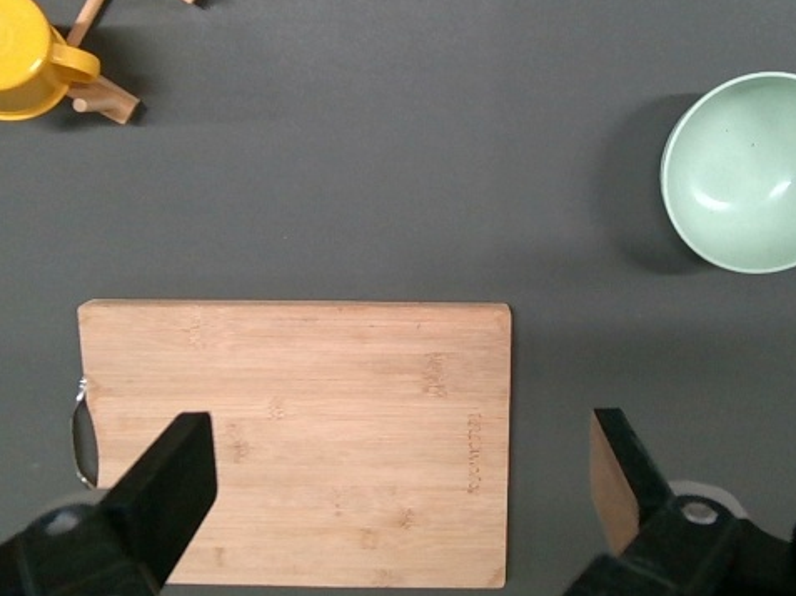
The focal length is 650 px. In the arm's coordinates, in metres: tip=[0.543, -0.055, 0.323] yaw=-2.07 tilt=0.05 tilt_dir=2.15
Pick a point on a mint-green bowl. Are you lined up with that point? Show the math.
Mint-green bowl: at (765, 159)
Going straight down, the gripper lands at: (442, 231)
Gap right in the image ~ 0.234 m
Gap up in the image ~ 0.050 m
Image right, in the arm's axes = (cos(yaw), sin(yaw)) = (cos(-2.07), sin(-2.07)) = (-0.479, -0.878)
Image up, in the arm's axes = (-sin(yaw), cos(yaw)) = (0.878, -0.479)
Move = gap right * image right + gap up * image up = 0.234 * (-0.479, -0.878) + 0.050 * (0.878, -0.479) = (-0.068, -0.229) m
Goal = tip + move = (0.543, -0.055) + (-0.068, -0.229) = (0.475, -0.284) m
Length of the move = sqrt((-0.068)**2 + (-0.229)**2) = 0.239 m
Lined up (within 0.02 m)? 0.239 >= 0.02, so no
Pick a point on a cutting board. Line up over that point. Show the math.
Cutting board: at (361, 413)
Going straight down, the gripper lands at: (442, 231)
Gap right in the image ~ -0.066 m
Gap up in the image ~ -0.140 m
Image right, in the arm's axes = (cos(yaw), sin(yaw)) = (cos(-2.07), sin(-2.07)) = (-0.479, -0.878)
Image up, in the arm's axes = (-sin(yaw), cos(yaw)) = (0.878, -0.479)
Move = gap right * image right + gap up * image up = -0.066 * (-0.479, -0.878) + (-0.140) * (0.878, -0.479) = (-0.091, 0.125) m
Goal = tip + move = (0.543, -0.055) + (-0.091, 0.125) = (0.452, 0.070) m
Length of the move = sqrt((-0.091)**2 + 0.125**2) = 0.155 m
Lined up already (within 0.02 m)? 0.155 >= 0.02, so no
